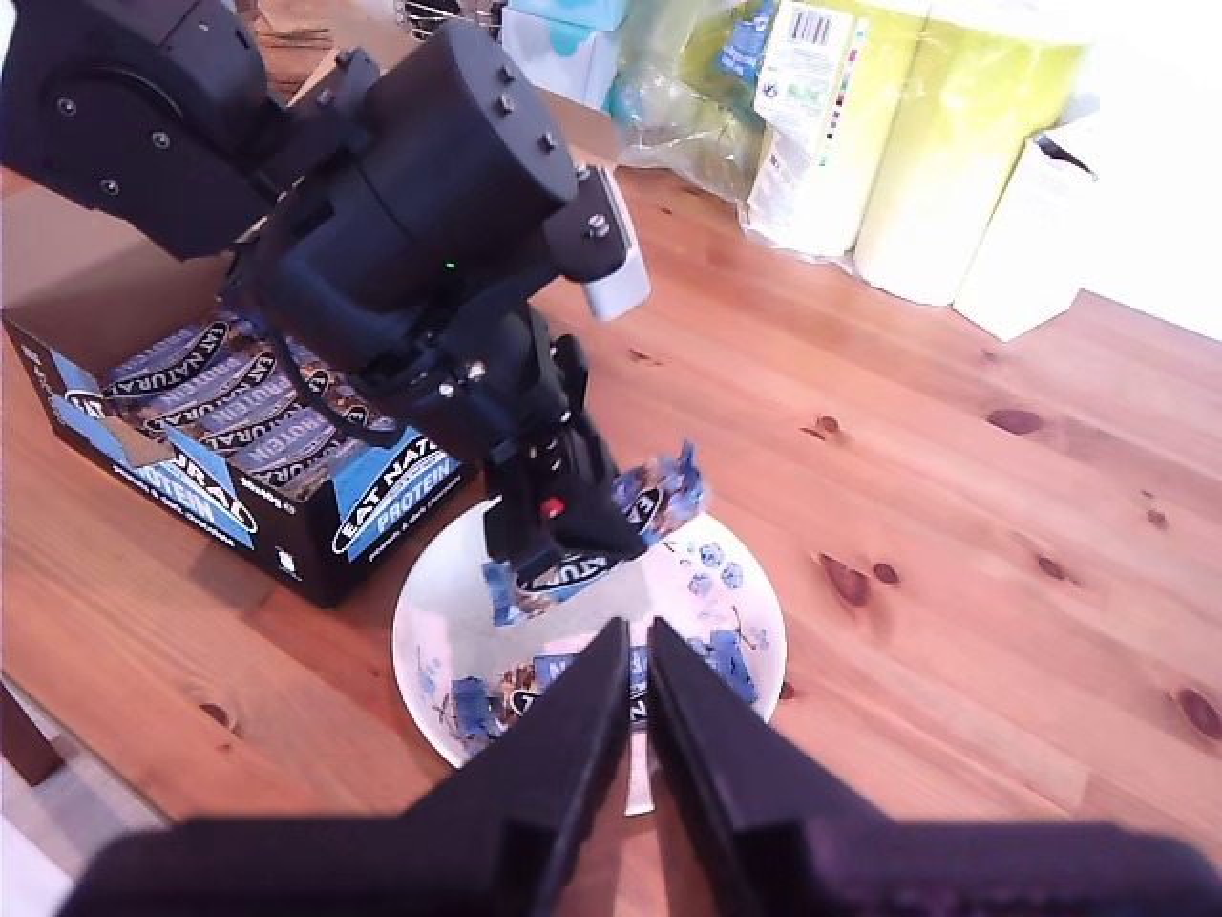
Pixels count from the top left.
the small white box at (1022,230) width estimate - 7.2 cm.
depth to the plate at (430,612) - 43.6 cm.
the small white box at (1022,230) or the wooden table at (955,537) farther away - The small white box.
